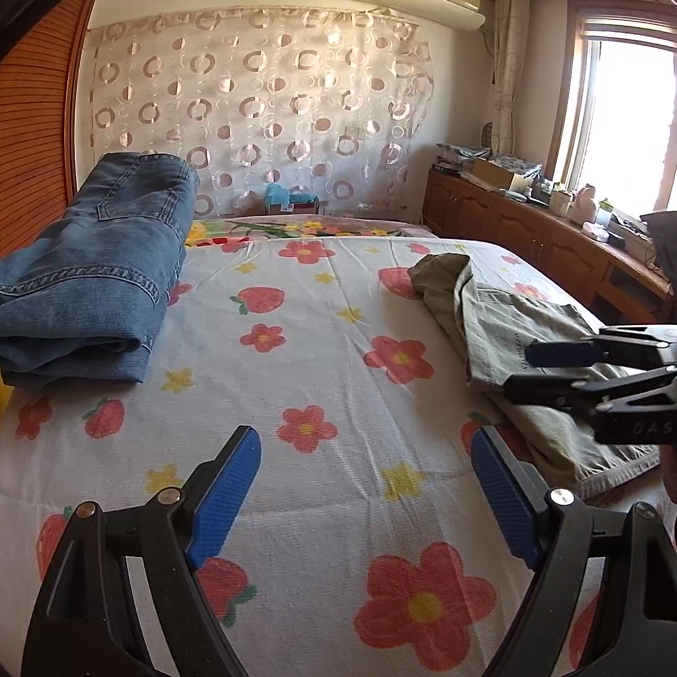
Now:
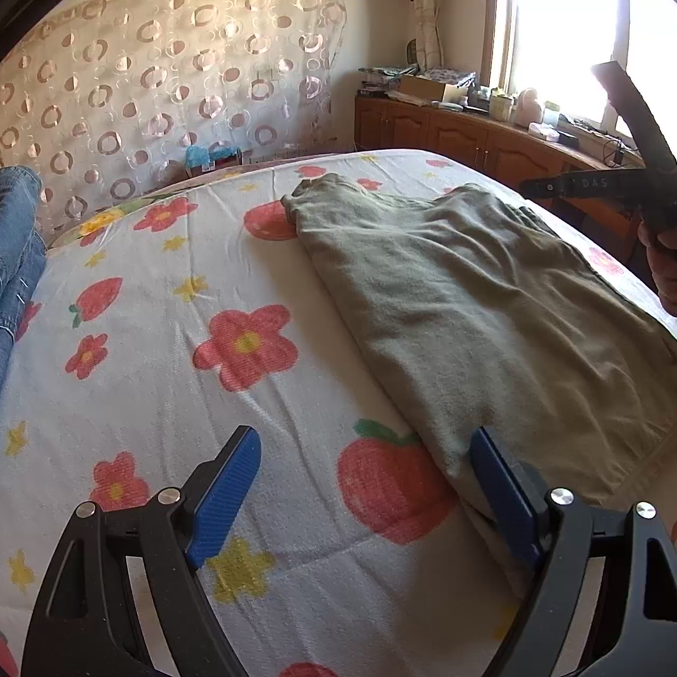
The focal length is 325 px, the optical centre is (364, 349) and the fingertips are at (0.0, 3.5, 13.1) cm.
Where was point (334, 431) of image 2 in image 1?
[457, 414]
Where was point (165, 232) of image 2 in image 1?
[312, 266]
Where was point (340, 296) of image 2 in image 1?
[458, 344]
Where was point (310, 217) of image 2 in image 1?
[435, 289]
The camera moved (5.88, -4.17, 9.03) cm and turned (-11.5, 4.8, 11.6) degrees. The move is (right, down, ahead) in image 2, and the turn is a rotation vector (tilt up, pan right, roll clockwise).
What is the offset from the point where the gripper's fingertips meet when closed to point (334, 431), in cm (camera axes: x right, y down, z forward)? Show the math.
Same point in image 1: (457, 414)
Lens distortion: small
With the camera's turn undone = (457, 414) rotated by (11.5, -4.8, -11.6) degrees = (431, 331)
Shift in y = 331 − 431 = -100 px
Pixels from centre = 331 − 349 = -18 px
Depth = (focal length × move down − pixels from centre × move ahead) / shift = (325 × (-4.17) − (-18) × 9.03) / (-100) = (-1355.25 − (-162.54)) / (-100) = -1192.71 / (-100) = 11.9 cm
Right of the camera = (x − centre x) × depth / focal length = (334 − 364) × 11.9 / 325 = -1.1 cm
Down from the camera = (y − centre y) × depth / focal length = (431 − 349) × 11.9 / 325 = 3.0 cm
From the fingertips = (right, down, depth) − fingertips = (-1.1, 3.0, 11.9) − (0.0, 3.5, 13.1) = (-1.1, -0.5, -1.2) cm
Between the fingers? yes
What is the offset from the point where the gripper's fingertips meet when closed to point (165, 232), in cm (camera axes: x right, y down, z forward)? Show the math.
Same point in image 1: (312, 266)
Lens distortion: too large to triangulate
Depth ≈ 22.1 cm
Right of the camera ≈ -16.7 cm
Down from the camera ≈ -9.8 cm
From the fingertips = (right, down, depth) − fingertips = (-16.7, -9.8, 22.1) − (0.0, 3.5, 13.1) = (-16.7, -13.3, 9.0) cm
Between the fingers? no
